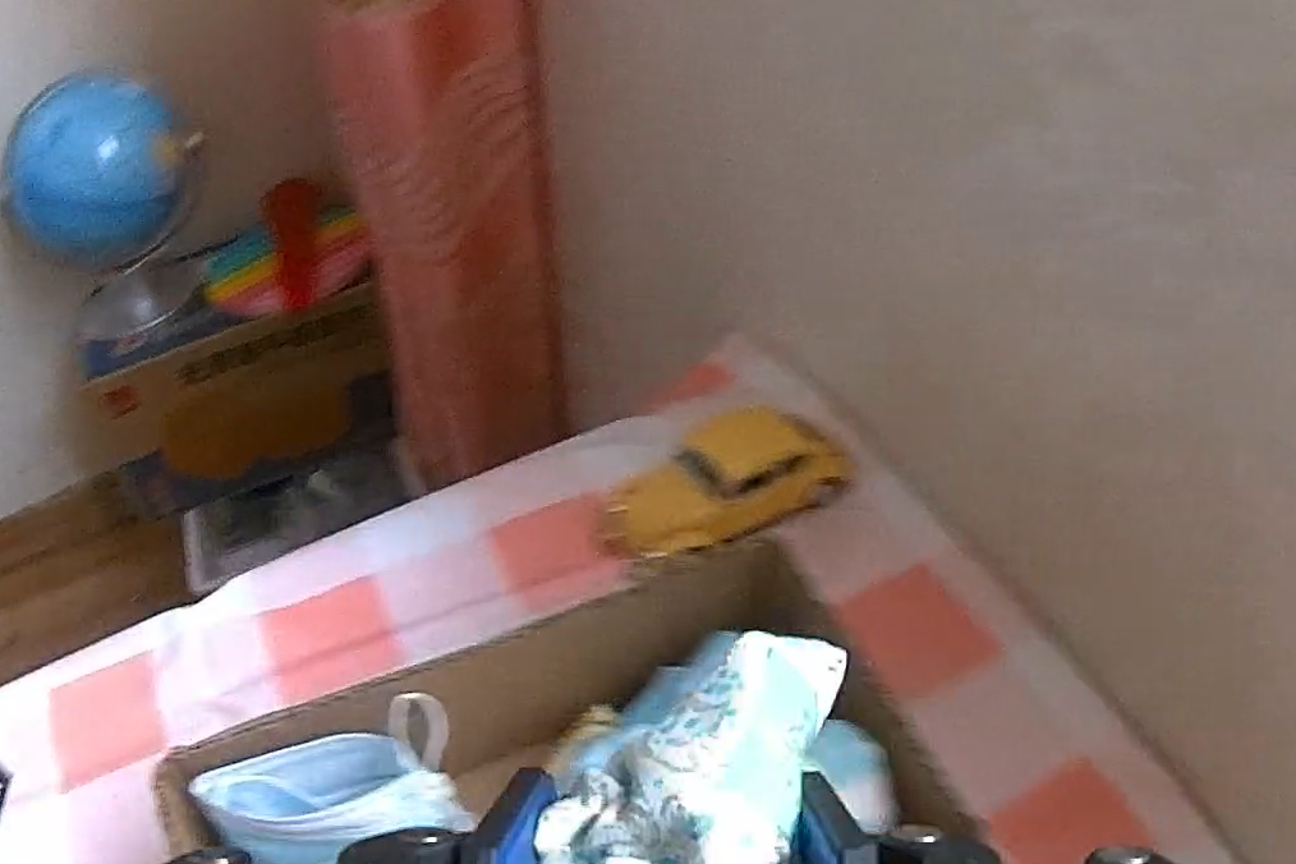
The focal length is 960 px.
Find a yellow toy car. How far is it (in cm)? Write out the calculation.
Pixel: (757, 465)
Endpoints: (601, 527), (825, 437)
Span in pixels = √((825 − 601)² + (527 − 437)²) = 241 px
Physical span ≈ 10.9 cm
Distance = focal length × physical span / span in pixels = 960 × 10.9 / 241 = 43.4 cm
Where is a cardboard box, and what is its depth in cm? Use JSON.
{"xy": [203, 408], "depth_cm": 90.3}
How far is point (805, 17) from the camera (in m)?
0.382
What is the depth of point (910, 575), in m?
0.411
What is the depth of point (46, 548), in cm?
112.5
